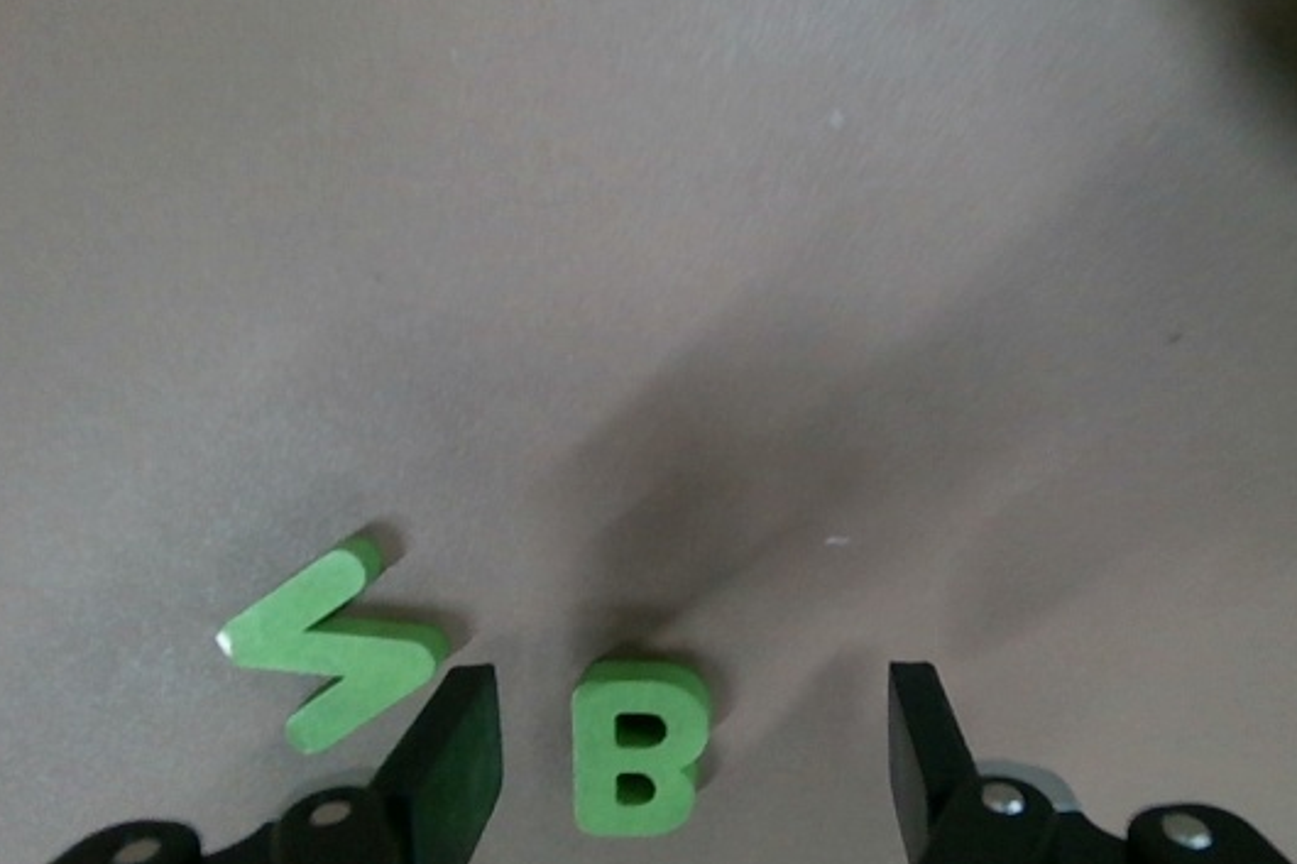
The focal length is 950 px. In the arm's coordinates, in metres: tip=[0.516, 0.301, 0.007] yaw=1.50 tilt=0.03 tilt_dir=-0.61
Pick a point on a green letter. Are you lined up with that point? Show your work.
Green letter: pixel (642, 713)
Going straight down, the gripper lands at: (695, 674)
Gap right in the image: about -0.010 m
Gap up in the image: about -0.007 m
Image right, in the arm's axes = (cos(yaw), sin(yaw)) = (cos(1.50), sin(1.50)) = (0.071, 0.997)
Image up, in the arm's axes = (-sin(yaw), cos(yaw)) = (-0.997, 0.071)
Move = gap right * image right + gap up * image up = -0.010 * (0.071, 0.997) + (-0.007) * (-0.997, 0.071) = (0.006, -0.010) m
Goal = tip + move = (0.516, 0.301) + (0.006, -0.010) = (0.522, 0.291) m
Distance to move = sqrt(0.006^2 + (-0.010)^2) = 0.012 m
Lined up (within 0.02 m)? 0.012 < 0.02, so yes
